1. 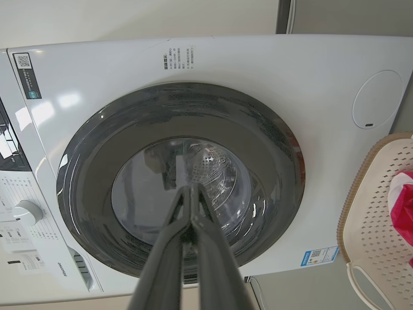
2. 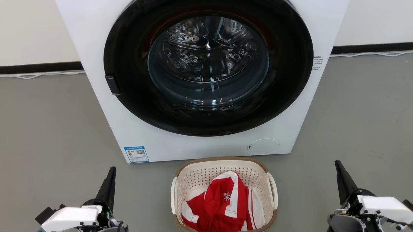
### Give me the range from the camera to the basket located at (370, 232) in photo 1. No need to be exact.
The z-distance from the camera to the basket located at (370, 232) in photo 1 is 45 centimetres.

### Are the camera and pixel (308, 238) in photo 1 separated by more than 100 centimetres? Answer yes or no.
no

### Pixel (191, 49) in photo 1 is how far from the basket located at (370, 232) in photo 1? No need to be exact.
Going straight from the basket located at (370, 232) in photo 1 to pixel (191, 49) in photo 1 covers 49 centimetres.

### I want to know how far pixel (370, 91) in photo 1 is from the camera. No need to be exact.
The camera depth at pixel (370, 91) in photo 1 is 40 centimetres.

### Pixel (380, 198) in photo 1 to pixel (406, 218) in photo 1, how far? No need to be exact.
The real-world distance between pixel (380, 198) in photo 1 and pixel (406, 218) in photo 1 is approximately 5 centimetres.

